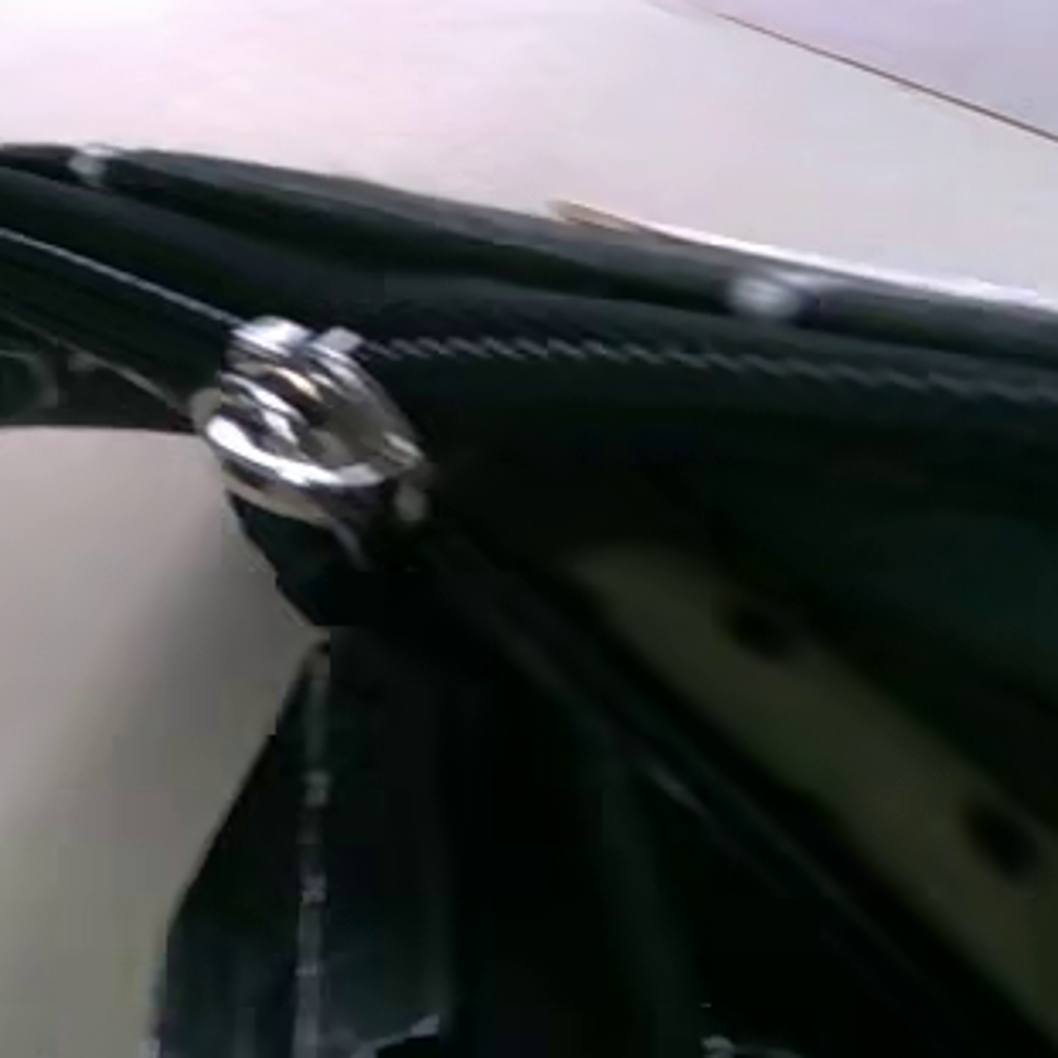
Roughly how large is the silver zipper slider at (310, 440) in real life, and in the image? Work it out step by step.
Physical size ≈ 1.4 cm
Endpoints: (246, 328), (366, 537)
Apparent size = √((366 - 246)² + (537 - 328)²) = 241 px
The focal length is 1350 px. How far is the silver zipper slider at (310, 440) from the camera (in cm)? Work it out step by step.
Distance from the camera = focal length × physical size / apparent size = 1350 × 1.4 / 241 = 7.8 cm
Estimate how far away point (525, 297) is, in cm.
7.3
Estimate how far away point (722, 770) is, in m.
0.069
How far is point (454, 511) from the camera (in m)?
0.073
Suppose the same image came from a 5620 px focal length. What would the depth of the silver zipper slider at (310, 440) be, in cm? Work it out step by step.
Distance from the camera = focal length × physical size / apparent size = 5620 × 1.4 / 241 = 32.6 cm
